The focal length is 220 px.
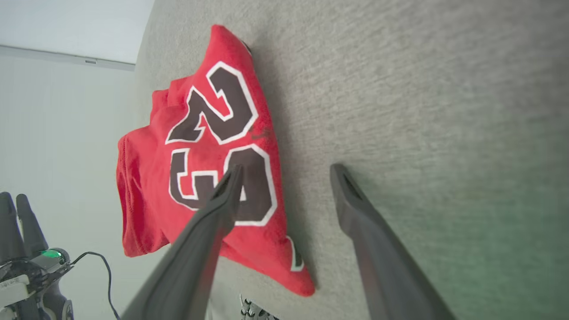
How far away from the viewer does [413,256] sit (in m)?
0.084

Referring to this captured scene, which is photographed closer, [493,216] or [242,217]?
[493,216]

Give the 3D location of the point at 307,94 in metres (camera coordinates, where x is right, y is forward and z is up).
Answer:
(0.013, 0.109, 0.031)

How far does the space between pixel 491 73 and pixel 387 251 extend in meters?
0.062

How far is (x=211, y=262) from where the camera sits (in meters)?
0.069

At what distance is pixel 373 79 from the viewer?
0.086 meters

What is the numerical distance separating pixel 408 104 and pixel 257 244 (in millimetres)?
94

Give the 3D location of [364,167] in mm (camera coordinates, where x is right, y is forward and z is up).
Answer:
(35, 93, -5)

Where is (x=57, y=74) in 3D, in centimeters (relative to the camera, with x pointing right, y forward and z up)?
(-85.4, 77.6, 30.7)

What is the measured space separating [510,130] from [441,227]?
0.125 feet

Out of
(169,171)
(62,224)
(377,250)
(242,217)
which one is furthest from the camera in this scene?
(62,224)

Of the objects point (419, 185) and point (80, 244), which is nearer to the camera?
point (419, 185)

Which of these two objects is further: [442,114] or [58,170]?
[58,170]

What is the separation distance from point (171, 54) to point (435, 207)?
0.968 feet

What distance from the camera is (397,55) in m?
0.079

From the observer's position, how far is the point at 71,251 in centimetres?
77.5

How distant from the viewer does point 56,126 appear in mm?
773

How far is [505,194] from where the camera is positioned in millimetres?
63

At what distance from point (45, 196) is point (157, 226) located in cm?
91.1

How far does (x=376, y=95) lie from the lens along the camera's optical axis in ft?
0.282

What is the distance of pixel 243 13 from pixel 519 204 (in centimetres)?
16.8

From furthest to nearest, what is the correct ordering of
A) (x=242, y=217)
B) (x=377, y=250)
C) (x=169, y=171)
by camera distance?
(x=169, y=171) → (x=242, y=217) → (x=377, y=250)

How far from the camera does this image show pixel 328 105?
101 millimetres
